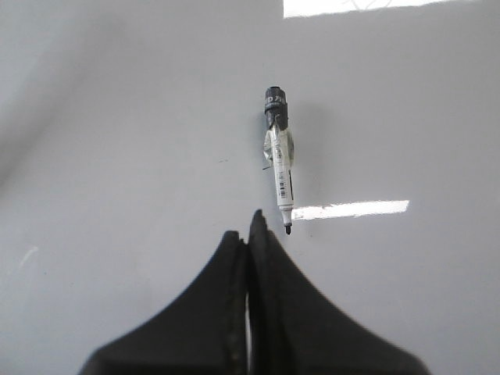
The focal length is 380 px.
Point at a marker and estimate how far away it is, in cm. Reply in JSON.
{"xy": [279, 156], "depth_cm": 34.5}
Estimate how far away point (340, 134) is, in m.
0.38
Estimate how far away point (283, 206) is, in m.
0.35
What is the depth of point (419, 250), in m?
0.35
